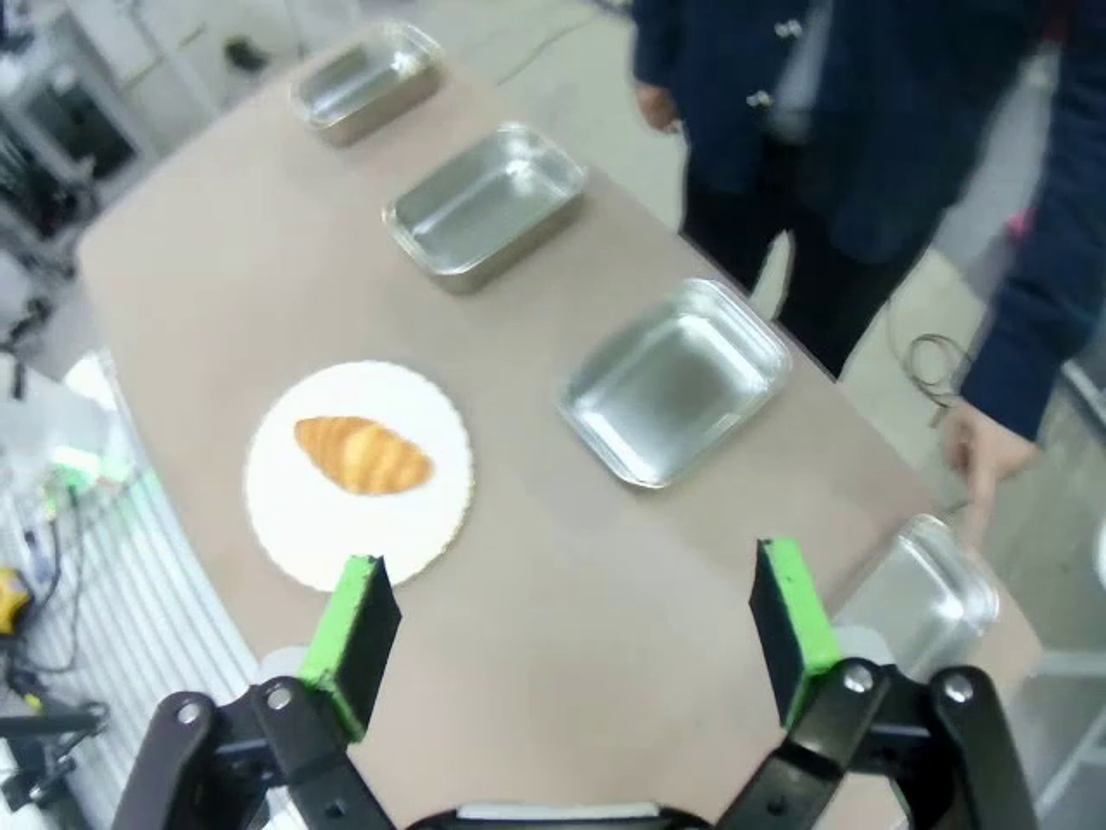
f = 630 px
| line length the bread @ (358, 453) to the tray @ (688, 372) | 0.313 m |
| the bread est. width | 0.066 m |
